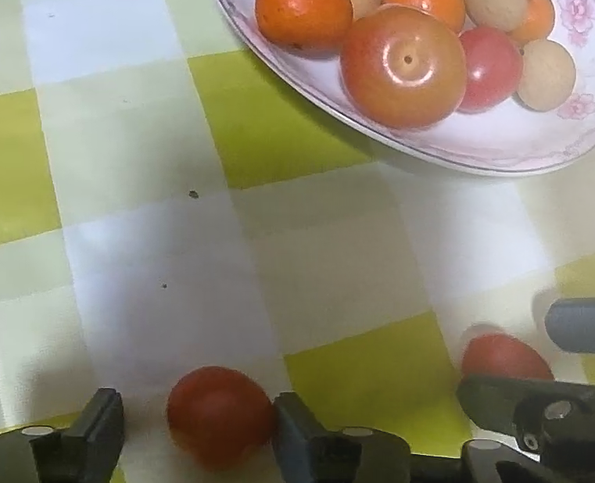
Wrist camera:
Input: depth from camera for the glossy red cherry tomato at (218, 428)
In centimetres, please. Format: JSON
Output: {"result_cm": 13.9}
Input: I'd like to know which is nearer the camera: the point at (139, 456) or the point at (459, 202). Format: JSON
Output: {"result": "point at (139, 456)"}
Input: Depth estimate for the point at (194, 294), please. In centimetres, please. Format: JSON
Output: {"result_cm": 17.7}
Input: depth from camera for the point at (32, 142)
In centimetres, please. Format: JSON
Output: {"result_cm": 17.9}
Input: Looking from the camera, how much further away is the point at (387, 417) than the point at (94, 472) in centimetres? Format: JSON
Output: {"result_cm": 7.5}
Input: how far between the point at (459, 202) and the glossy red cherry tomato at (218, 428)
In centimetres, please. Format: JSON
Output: {"result_cm": 12.3}
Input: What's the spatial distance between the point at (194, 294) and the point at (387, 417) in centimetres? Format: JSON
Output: {"result_cm": 7.3}
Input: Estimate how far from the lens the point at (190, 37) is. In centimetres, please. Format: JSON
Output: {"result_cm": 20.9}
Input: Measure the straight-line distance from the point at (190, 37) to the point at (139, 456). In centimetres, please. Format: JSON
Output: {"result_cm": 14.9}
